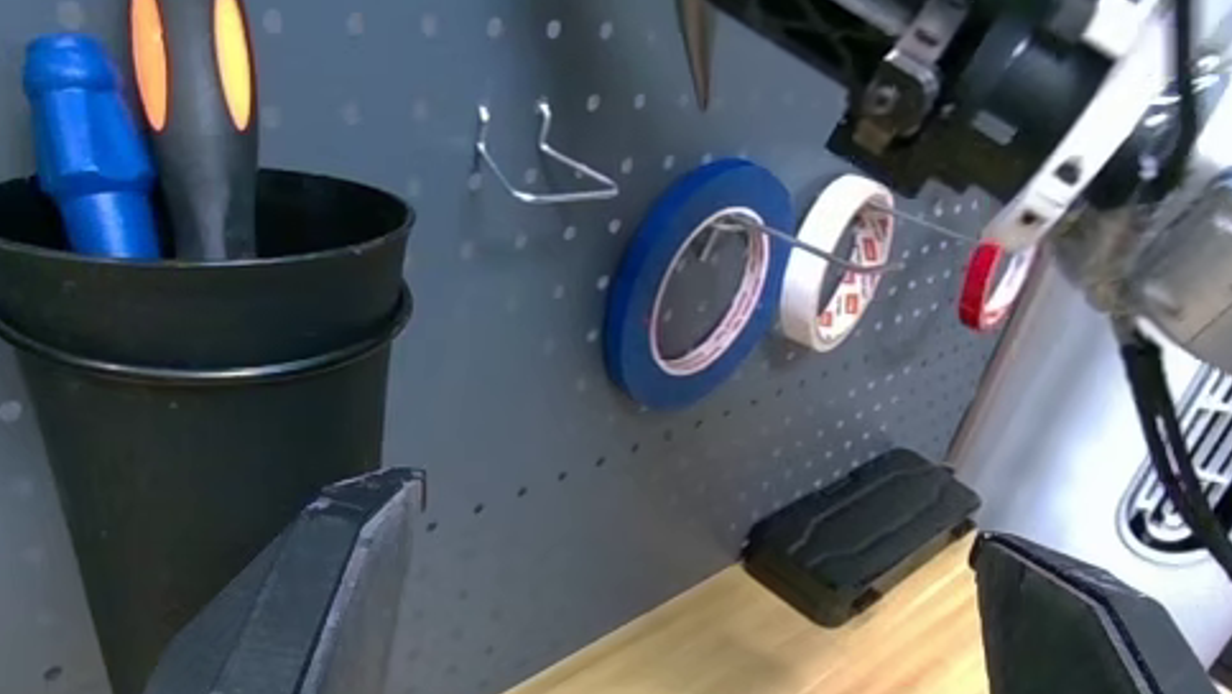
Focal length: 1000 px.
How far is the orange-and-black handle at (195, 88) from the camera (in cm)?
20.9
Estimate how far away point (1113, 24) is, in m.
0.246
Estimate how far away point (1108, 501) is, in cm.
100.6
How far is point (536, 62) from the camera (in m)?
0.322
